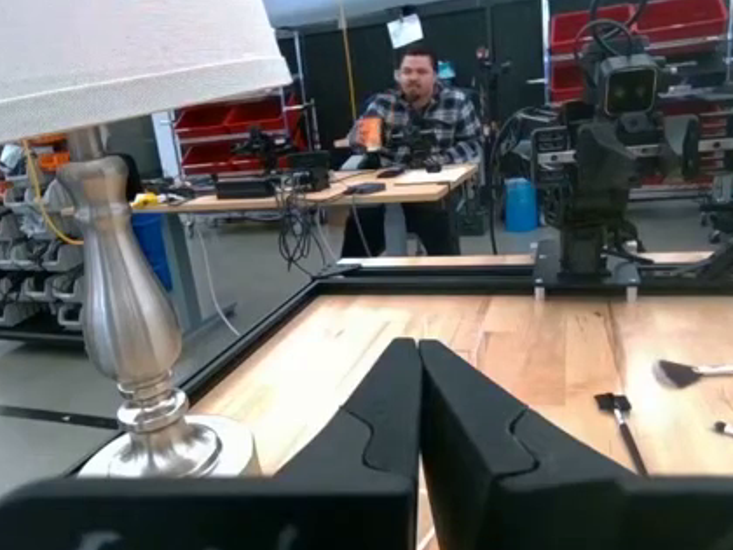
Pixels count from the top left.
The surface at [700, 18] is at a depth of 344.8cm.
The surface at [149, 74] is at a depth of 23.9cm.
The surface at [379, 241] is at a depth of 232.0cm.
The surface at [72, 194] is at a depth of 33.8cm.
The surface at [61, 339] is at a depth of 284.2cm.
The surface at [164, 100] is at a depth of 24.3cm.
